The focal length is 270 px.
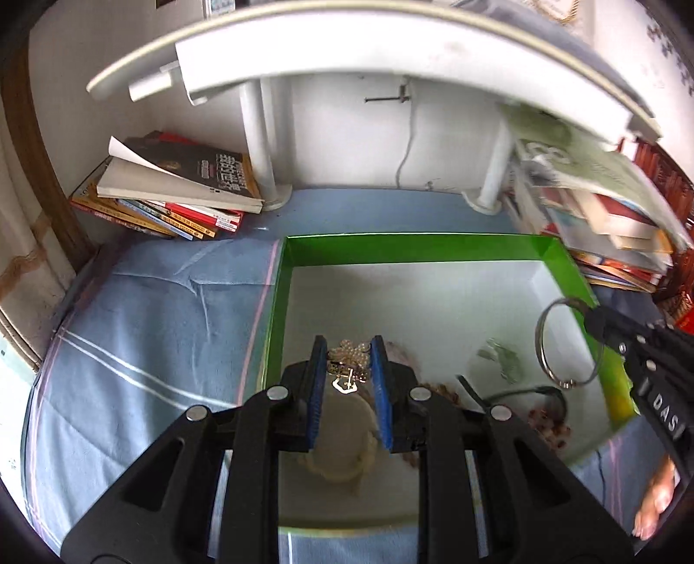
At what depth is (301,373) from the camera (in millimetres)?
90

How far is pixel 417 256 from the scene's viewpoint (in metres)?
0.23

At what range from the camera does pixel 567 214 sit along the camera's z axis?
21.7cm

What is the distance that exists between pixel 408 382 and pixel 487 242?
183mm

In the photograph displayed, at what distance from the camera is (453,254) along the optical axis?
22.9 centimetres

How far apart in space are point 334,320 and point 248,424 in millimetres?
179

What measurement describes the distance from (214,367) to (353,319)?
0.14 metres

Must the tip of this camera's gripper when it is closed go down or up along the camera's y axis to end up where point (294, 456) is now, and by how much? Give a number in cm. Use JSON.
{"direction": "down", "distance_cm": 8.0}

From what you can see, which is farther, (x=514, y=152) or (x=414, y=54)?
(x=514, y=152)

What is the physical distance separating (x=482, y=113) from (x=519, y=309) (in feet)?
1.00

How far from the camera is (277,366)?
0.532 feet

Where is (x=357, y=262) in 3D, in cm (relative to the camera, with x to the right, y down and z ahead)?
(0.9, -1.1, 23.2)

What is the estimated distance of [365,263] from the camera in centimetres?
23.4

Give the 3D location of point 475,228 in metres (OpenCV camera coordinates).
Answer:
(0.186, -0.068, 0.349)

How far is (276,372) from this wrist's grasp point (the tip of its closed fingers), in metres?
0.06

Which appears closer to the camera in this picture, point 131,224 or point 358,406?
point 358,406

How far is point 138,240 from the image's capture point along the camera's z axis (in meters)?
0.32

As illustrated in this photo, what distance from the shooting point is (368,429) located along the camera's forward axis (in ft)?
0.53

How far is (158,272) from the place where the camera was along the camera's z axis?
0.28 meters

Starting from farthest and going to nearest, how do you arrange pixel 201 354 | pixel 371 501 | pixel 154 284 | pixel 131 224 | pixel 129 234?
pixel 129 234 → pixel 131 224 → pixel 154 284 → pixel 201 354 → pixel 371 501

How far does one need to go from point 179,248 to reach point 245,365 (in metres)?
0.20

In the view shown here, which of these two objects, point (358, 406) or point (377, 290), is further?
point (377, 290)

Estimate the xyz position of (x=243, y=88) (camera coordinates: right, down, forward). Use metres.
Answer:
(-0.123, -0.225, 0.246)

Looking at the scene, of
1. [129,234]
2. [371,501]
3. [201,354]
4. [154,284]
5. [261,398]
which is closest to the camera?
[261,398]

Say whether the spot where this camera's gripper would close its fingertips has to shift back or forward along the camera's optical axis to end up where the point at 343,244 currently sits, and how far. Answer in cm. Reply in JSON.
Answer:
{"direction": "forward", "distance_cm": 8.5}

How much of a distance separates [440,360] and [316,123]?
0.36m

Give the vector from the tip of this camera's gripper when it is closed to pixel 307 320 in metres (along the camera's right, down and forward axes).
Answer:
(-0.035, 0.006, 0.106)
